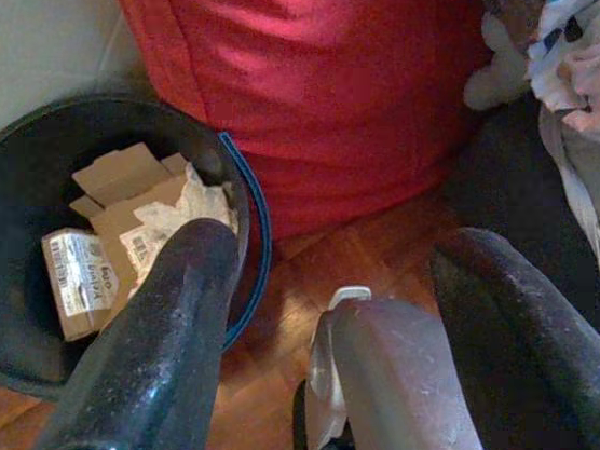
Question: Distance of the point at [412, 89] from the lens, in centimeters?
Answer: around 46.7 centimeters

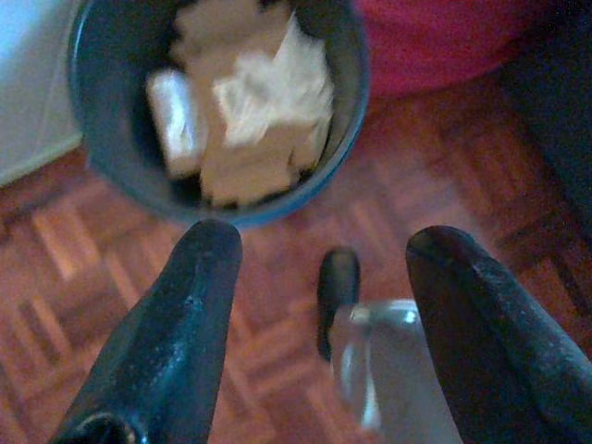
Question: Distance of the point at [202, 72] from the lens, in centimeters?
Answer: around 50.4 centimeters

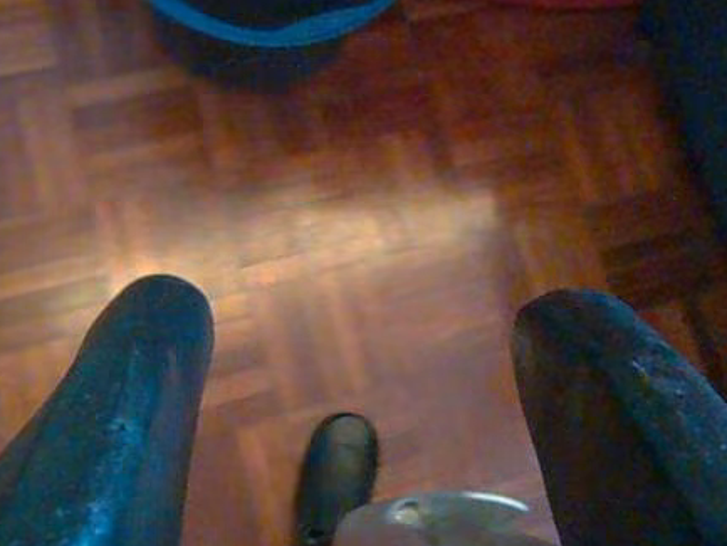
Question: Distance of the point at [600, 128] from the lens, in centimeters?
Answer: around 77.2 centimeters

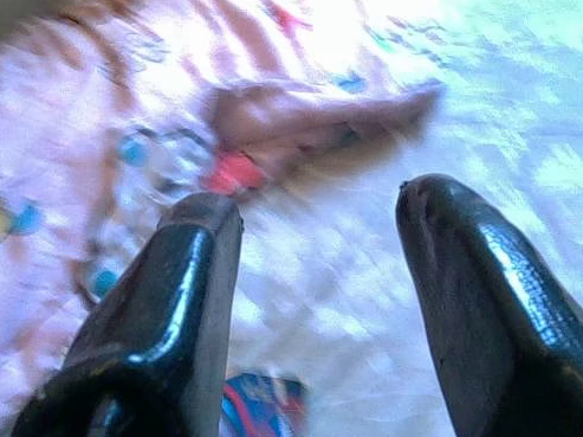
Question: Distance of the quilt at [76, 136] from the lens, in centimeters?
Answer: around 59.0 centimeters

